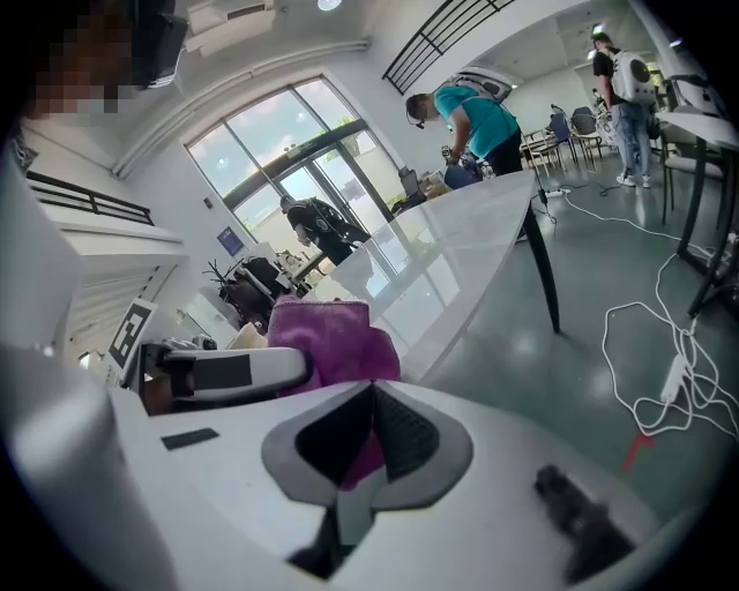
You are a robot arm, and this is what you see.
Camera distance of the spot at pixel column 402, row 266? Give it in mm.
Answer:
~354 millimetres
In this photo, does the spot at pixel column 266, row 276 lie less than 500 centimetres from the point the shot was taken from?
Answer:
yep
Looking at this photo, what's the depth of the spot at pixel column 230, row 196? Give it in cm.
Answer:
~247.9 centimetres
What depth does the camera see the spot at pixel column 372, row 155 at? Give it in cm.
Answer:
~347.7 centimetres
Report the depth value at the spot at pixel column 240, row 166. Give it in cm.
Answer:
~244.3 centimetres
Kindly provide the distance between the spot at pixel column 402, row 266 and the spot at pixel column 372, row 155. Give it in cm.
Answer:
~449.7 centimetres
